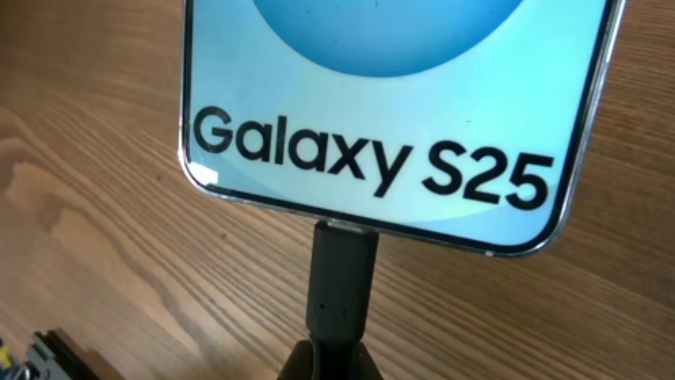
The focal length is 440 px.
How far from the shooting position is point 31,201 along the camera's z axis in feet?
1.70

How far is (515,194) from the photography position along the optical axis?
0.07 m

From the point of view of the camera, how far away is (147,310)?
0.40 m

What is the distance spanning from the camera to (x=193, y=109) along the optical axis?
83 millimetres

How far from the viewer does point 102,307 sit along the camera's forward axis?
16.85 inches

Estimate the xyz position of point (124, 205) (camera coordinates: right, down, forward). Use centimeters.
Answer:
(-21.5, 1.6, 43.8)

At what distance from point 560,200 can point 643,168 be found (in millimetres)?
223

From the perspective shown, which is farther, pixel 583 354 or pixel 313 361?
pixel 583 354

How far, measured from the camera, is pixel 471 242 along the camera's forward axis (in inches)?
2.86

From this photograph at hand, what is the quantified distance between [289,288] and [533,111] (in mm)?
288

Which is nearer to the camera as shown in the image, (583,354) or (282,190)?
(282,190)

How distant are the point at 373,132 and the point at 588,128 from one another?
0.03 m

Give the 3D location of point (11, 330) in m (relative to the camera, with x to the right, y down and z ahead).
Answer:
(-0.377, 0.162, 0.495)

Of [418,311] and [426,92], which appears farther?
[418,311]

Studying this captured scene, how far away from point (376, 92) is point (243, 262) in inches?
12.07

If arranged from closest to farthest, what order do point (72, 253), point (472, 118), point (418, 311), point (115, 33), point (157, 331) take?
point (472, 118)
point (418, 311)
point (157, 331)
point (72, 253)
point (115, 33)

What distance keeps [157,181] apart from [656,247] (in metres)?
0.39

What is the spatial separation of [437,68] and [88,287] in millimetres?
476

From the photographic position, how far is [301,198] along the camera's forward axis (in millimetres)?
80

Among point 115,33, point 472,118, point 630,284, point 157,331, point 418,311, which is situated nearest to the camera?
point 472,118

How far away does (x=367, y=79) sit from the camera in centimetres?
7.3

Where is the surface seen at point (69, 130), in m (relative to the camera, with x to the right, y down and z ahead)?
(-0.310, -0.068, 0.503)

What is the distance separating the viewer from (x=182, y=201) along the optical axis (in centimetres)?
40.2
